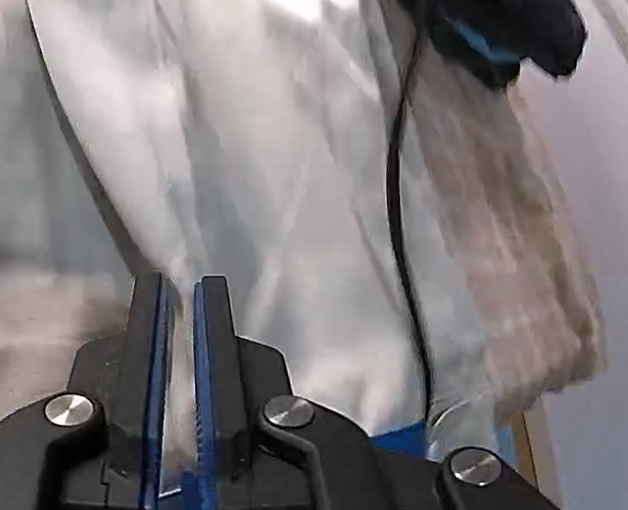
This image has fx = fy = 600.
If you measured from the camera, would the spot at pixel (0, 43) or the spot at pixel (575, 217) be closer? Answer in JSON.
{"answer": "spot at pixel (0, 43)"}
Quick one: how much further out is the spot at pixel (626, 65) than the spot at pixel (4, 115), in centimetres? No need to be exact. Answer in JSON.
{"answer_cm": 93}
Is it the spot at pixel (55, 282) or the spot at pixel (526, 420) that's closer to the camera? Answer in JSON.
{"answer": "spot at pixel (55, 282)"}
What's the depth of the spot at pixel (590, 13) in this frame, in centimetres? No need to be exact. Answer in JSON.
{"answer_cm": 112}
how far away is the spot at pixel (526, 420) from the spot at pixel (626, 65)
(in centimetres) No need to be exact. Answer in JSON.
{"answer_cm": 73}
